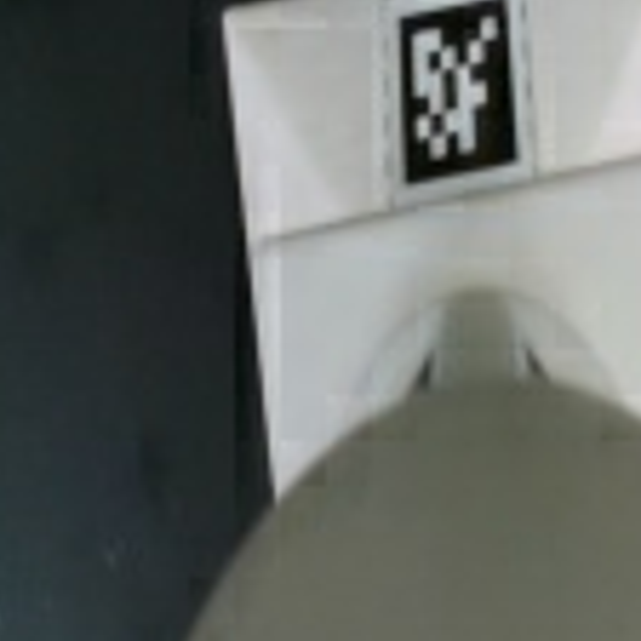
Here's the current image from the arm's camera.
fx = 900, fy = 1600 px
**How far is the point at 180,397 from where the picture was taken? No need to be exact. Tell me briefly.**
191 millimetres or so.

**Need the closer of the point at 569,20 and the point at 60,248 to the camera. Tell me briefly.**
The point at 569,20, it seems.

**How far away does the point at 248,60 sit from the point where this was shot? No need to be exact. Tell me briefly.**
About 169 millimetres from the camera.

**Find the depth of the point at 563,254. No need to be exact. Tell me briefly.**
Roughly 152 millimetres from the viewpoint.

**Give me the depth of the point at 237,460. No need to be exact. Tell me briefly.**
Maybe 192 millimetres.

**Estimate the camera's range to the point at 174,414. No need to be exact. Answer in a sentence.**
It's 192 millimetres away.

